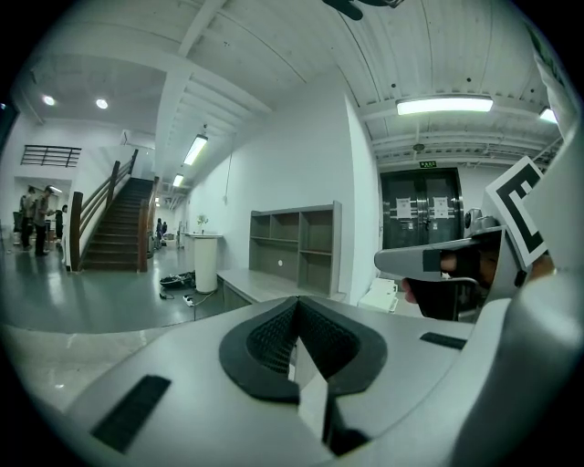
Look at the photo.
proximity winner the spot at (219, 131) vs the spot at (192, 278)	The spot at (192, 278).
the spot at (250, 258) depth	4.4 ft.
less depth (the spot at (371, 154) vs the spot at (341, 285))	The spot at (341, 285).
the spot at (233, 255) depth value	5.8 ft.
